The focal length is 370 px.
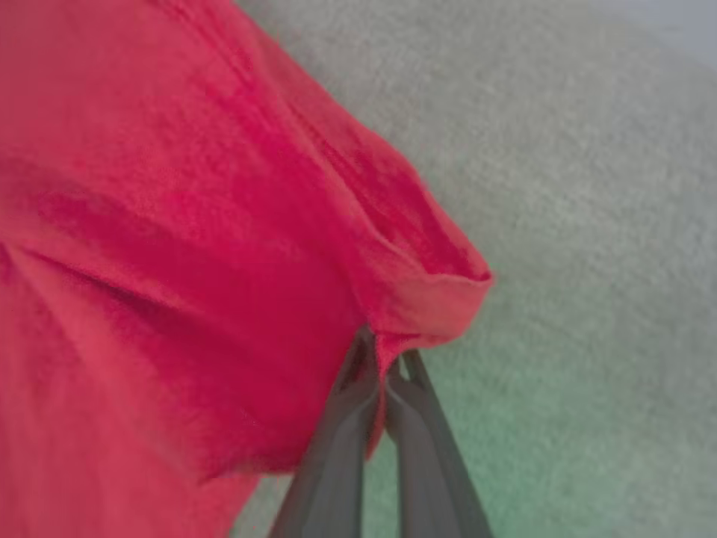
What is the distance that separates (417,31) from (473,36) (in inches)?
0.88

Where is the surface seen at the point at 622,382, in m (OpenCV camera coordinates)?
(0.095, 0.041, 0.127)

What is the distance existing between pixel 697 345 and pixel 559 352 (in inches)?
2.24

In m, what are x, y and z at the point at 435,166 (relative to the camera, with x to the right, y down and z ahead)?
(0.027, -0.036, 0.130)

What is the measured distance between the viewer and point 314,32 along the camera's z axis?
13.5 cm

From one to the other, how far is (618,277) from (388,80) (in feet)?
0.363

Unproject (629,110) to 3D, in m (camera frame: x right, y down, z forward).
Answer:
(0.109, -0.064, 0.142)

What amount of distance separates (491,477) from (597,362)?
5.5 cm

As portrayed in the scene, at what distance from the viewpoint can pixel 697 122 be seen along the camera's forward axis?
0.146 metres

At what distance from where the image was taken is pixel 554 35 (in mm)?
146

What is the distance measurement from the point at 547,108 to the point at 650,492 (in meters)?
0.147

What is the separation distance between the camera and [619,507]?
0.125 m

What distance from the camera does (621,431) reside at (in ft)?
0.415

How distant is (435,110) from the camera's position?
13.3cm

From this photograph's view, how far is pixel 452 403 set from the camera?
123 mm

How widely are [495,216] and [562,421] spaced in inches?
2.96

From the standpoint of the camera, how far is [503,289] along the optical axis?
0.127 metres

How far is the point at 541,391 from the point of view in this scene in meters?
0.125
